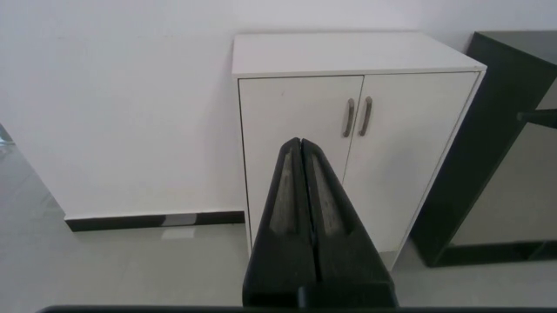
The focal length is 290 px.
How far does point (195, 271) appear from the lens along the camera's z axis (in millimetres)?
1009

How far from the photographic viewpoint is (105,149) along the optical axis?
0.916m

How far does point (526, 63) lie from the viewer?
68.6 centimetres

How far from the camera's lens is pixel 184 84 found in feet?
2.693

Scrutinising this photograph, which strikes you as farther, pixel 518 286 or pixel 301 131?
pixel 518 286

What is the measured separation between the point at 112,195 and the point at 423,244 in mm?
1195

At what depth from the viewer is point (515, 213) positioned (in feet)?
3.125

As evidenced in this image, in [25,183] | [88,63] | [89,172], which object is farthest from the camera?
[25,183]

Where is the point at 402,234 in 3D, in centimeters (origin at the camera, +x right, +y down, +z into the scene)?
(43.1, 25.3, 97.0)

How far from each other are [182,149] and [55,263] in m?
0.619

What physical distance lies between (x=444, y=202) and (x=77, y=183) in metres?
1.280

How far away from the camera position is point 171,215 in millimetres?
1127

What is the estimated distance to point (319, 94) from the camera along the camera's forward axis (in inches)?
23.78

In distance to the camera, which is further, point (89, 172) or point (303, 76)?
point (89, 172)

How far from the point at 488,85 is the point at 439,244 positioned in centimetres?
56.6

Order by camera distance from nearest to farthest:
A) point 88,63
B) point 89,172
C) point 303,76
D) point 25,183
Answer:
1. point 303,76
2. point 88,63
3. point 89,172
4. point 25,183

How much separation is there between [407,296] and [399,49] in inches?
32.72

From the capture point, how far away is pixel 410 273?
1.064m

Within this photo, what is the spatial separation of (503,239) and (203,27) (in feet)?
4.084

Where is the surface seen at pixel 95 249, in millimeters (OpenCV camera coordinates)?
(-669, 332, 1050)

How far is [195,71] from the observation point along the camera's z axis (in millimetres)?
802

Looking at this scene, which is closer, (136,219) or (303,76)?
(303,76)

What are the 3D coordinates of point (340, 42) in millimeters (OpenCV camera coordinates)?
(164, -301, 723)
